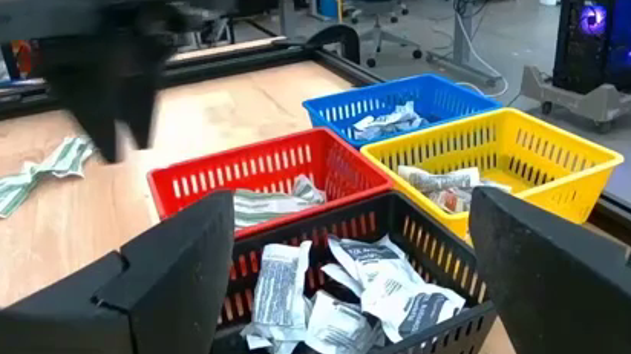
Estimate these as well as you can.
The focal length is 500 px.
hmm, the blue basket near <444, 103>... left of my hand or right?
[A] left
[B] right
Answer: [B]
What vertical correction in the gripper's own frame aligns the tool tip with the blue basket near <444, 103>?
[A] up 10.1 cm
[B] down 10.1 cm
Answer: [B]
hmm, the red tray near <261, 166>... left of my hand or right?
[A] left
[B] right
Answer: [A]
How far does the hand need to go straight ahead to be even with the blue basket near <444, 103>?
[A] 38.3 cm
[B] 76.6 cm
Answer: [A]
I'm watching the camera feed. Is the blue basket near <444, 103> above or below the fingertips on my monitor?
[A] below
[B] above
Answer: [B]
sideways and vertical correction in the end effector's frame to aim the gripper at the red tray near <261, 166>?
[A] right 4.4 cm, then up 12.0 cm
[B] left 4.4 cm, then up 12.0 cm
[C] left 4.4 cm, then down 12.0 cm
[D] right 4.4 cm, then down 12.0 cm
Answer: [C]
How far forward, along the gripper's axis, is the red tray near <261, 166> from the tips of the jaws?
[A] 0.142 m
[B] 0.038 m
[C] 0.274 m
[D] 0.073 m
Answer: [C]
